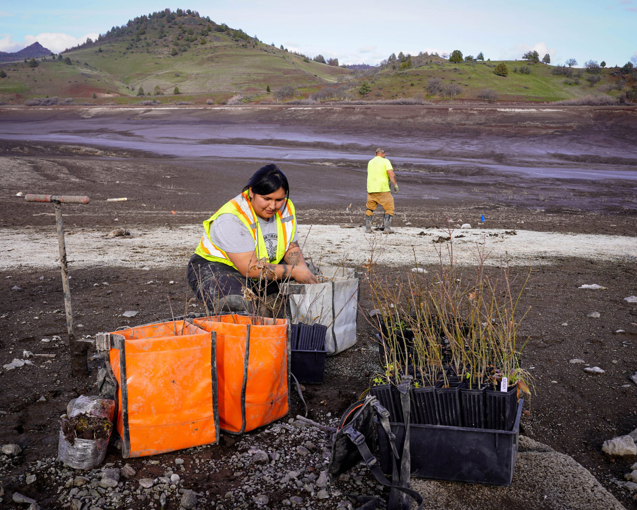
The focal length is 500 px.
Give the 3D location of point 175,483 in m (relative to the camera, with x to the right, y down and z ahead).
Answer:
(-0.66, 1.05, 2.28)

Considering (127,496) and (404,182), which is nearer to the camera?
(127,496)

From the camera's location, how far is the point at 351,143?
2500 centimetres

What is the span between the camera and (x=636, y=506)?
7.21ft

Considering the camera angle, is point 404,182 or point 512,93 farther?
point 512,93

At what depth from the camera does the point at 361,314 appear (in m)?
4.85

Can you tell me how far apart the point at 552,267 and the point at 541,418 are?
414 centimetres

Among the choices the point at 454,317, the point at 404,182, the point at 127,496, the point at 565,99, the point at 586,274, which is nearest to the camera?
the point at 127,496

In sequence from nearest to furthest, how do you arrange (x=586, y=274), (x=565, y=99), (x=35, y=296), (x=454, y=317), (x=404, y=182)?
(x=454, y=317) → (x=35, y=296) → (x=586, y=274) → (x=404, y=182) → (x=565, y=99)

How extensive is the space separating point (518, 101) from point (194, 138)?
71.5 feet

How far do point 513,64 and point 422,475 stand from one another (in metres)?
53.4

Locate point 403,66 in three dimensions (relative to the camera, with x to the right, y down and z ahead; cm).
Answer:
(777, -1725, 4569)

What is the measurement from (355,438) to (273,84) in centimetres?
6053

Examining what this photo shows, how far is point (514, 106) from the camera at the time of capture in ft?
95.2

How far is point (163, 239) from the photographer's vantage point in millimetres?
8297

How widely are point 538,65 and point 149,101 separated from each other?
36798 millimetres

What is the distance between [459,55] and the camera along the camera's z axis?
1927 inches

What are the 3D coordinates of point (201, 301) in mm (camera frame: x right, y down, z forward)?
(-888, 348, 3770)

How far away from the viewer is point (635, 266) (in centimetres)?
664

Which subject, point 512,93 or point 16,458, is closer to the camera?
point 16,458

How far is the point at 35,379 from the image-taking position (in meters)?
3.26

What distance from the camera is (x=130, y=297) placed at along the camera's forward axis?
5.13 m

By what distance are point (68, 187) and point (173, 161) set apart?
595cm
